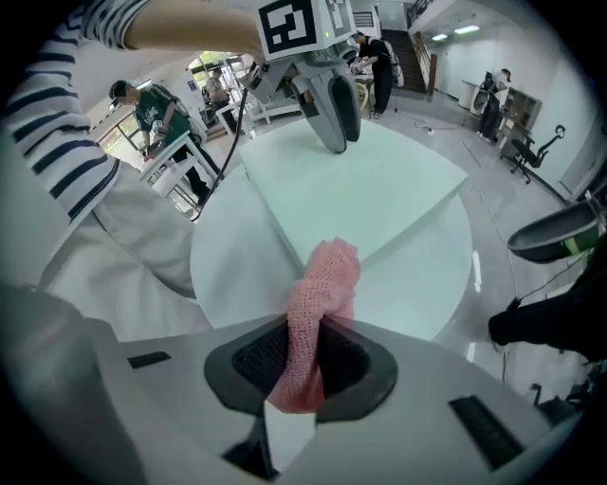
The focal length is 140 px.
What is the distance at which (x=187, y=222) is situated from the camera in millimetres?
278

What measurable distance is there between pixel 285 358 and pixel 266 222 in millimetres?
175

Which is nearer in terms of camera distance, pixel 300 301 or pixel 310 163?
pixel 300 301

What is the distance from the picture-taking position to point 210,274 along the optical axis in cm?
19.0

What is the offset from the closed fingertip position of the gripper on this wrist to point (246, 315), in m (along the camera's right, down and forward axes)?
(-0.061, 0.033, 0.046)

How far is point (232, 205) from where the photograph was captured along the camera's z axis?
0.825 ft

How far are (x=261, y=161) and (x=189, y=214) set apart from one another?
6.287 ft

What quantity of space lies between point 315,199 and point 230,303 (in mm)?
161

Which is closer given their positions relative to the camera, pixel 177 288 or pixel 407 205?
pixel 407 205

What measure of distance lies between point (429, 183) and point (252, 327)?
0.223 metres

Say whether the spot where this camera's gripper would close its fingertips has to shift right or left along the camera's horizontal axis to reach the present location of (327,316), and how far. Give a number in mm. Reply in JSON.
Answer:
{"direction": "right", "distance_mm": 24}

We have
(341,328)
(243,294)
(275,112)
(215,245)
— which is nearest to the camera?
(341,328)

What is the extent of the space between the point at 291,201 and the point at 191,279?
0.287 metres

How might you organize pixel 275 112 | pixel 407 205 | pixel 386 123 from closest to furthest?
pixel 407 205 → pixel 386 123 → pixel 275 112

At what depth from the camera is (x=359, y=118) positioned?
0.535 ft

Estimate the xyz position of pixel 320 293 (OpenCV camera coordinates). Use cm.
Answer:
(1.2, 3.4, 9.5)

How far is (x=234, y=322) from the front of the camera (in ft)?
0.496

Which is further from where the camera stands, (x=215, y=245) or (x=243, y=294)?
(x=215, y=245)

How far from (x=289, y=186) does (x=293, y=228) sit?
58 millimetres

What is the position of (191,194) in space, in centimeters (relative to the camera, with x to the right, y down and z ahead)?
(-146.0, -63.9, 153.9)

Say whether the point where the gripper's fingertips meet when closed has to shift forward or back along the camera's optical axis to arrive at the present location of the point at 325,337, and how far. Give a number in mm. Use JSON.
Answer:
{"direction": "back", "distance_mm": 24}

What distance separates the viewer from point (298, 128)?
0.224 metres

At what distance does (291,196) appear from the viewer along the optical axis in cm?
15.0

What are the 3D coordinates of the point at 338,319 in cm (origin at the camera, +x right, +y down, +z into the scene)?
(2.3, 5.1, 8.8)

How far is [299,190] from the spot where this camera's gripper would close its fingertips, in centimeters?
12.0

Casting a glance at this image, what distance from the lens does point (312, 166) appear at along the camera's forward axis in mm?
166

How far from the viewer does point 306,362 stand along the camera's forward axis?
0.255ft
